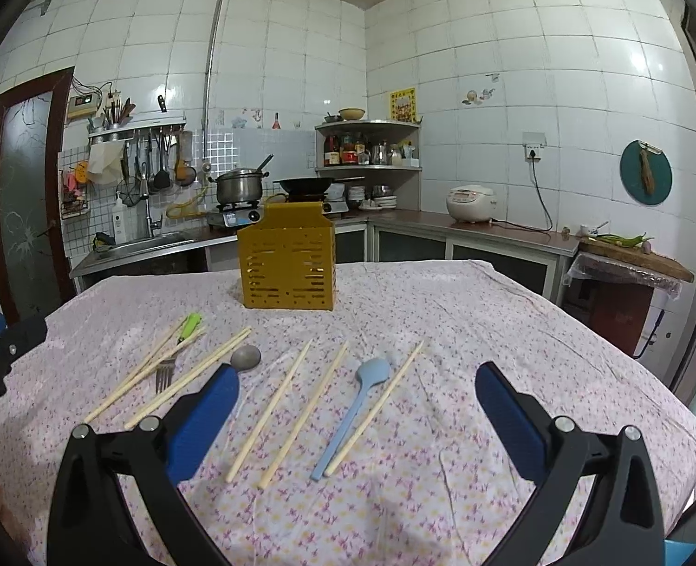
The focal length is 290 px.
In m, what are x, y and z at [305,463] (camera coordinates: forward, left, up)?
(0.186, 0.033, -0.137)

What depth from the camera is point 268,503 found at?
0.481 ft

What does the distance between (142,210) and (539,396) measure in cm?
176.8

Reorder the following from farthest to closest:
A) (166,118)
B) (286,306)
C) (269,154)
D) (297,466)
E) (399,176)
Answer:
(399,176) → (269,154) → (166,118) → (286,306) → (297,466)

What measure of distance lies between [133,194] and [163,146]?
0.311m

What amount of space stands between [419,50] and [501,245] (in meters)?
1.657

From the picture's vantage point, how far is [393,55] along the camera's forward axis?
1724 millimetres

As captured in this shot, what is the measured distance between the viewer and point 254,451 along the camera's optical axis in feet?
0.630

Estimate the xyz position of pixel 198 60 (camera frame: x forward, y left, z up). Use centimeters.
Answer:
(116.7, 92.9, 135.3)

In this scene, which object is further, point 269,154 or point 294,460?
point 269,154

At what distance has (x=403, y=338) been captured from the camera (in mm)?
365

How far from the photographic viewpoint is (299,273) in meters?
0.439

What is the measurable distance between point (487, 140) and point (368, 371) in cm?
172.1

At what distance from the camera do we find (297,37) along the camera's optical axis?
1.510 m

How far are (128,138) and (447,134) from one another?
195.0cm

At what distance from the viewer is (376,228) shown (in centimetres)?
158.7

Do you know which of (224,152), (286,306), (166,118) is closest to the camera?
(286,306)

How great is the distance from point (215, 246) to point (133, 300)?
68.7 cm

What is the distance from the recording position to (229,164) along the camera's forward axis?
1539mm

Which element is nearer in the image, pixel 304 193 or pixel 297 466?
pixel 297 466

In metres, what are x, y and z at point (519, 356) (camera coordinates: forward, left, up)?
(0.303, -0.214, -0.093)

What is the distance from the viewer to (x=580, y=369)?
9.85 inches
